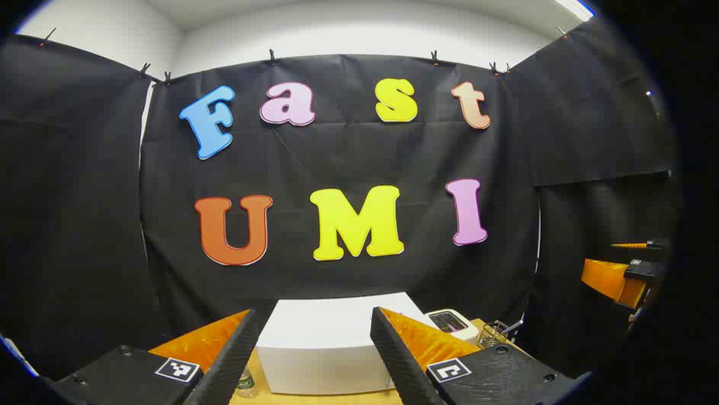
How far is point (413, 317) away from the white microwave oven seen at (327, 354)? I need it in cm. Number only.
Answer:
22.1
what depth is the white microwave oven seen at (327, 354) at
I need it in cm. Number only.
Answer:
40.2
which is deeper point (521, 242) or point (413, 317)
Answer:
point (521, 242)
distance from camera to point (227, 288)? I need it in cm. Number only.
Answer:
74.7
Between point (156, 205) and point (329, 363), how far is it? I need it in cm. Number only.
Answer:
87.0
